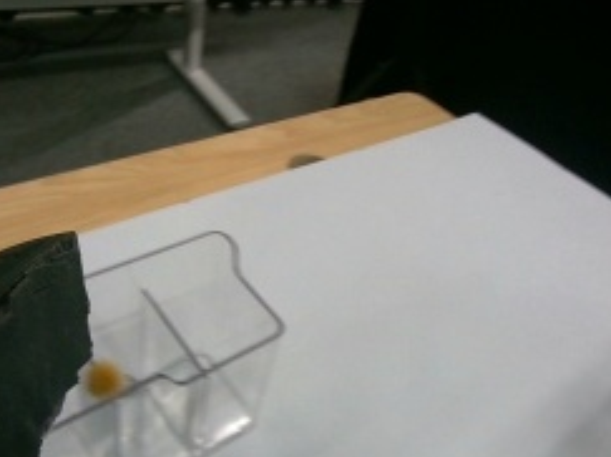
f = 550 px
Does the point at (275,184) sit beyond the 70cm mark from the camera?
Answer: No.
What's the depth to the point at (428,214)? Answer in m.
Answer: 0.492
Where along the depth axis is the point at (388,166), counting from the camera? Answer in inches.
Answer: 21.2
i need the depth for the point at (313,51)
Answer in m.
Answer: 2.248
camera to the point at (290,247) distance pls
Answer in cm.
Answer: 42.4
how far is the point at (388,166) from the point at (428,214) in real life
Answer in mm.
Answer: 73
